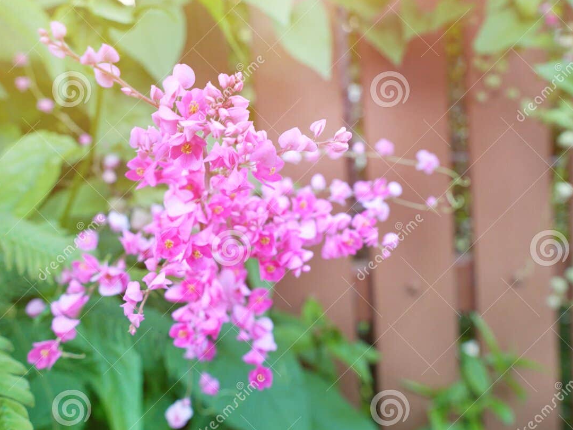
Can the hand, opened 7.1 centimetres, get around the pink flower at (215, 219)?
no
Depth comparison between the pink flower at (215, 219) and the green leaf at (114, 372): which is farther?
Looks like the green leaf.
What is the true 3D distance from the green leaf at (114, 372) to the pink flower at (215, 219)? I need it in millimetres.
The distance is about 142 millimetres.
